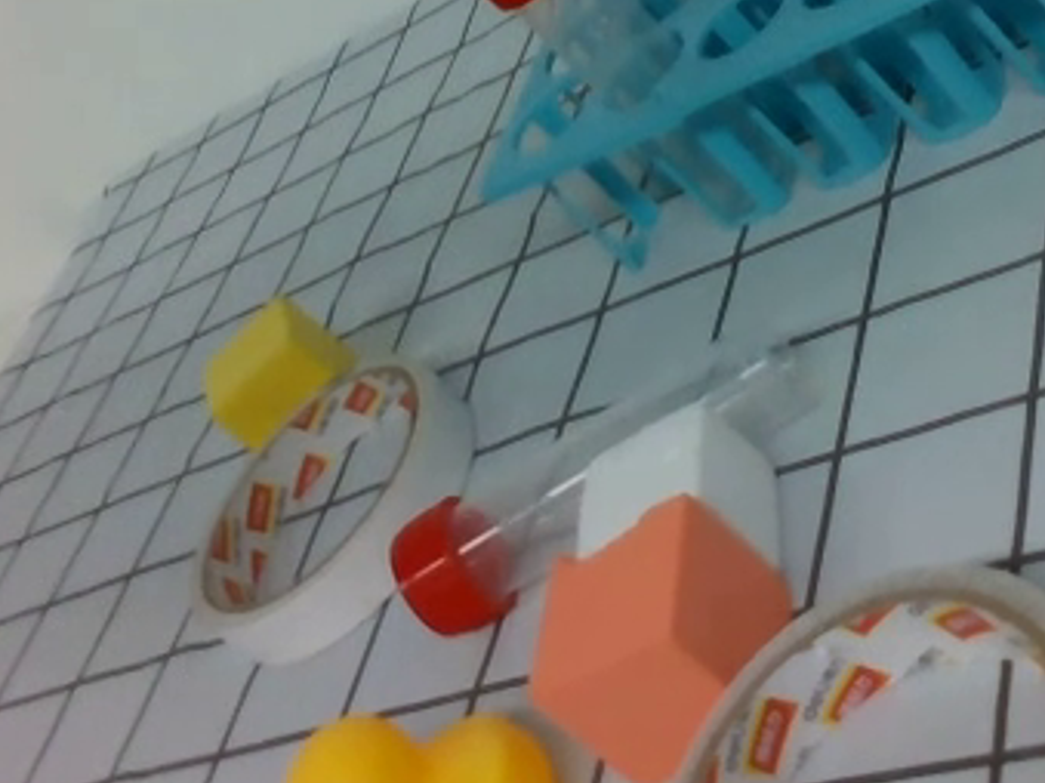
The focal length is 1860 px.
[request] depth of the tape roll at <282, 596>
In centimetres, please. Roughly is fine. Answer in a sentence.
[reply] From the viewpoint of this photo, the tape roll at <282, 596> is 49 centimetres away.
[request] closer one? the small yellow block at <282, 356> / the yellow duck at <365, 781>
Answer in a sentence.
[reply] Between the small yellow block at <282, 356> and the yellow duck at <365, 781>, the one more in the foreground is the yellow duck.
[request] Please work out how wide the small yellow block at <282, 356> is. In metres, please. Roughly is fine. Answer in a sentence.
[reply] In reality, the small yellow block at <282, 356> is 0.04 metres wide.
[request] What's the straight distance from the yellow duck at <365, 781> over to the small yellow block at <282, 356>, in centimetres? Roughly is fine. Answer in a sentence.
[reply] The small yellow block at <282, 356> lies at a distance from the yellow duck at <365, 781> of about 21 centimetres.
